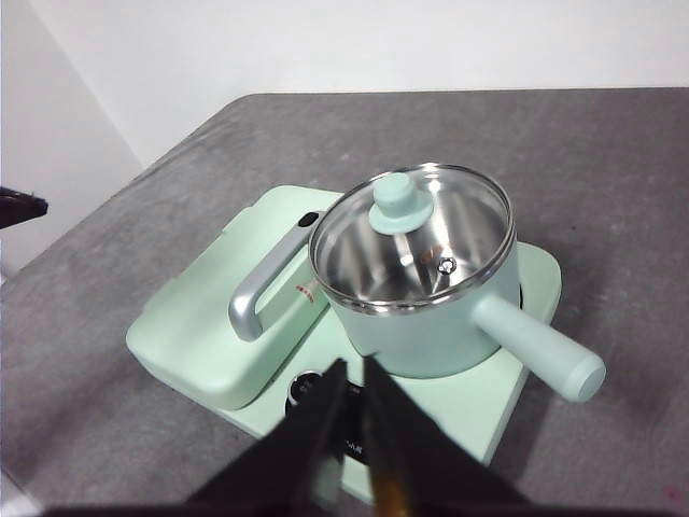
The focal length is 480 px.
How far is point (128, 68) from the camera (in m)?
1.285
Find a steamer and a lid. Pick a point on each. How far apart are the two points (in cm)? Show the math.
Steamer: at (431, 323), depth ≈ 32.7 cm
Lid: at (408, 232), depth ≈ 35.3 cm
Offset in the image plane ≈ 6.4 cm
Depth offset = 35.3 - 32.7 = 2.6 cm
Total distance = √(offset in the image plane² + depth offset²) = √(6.4² + 2.6²) = 6.9 cm
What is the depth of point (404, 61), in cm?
82.8
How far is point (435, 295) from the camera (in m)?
0.315
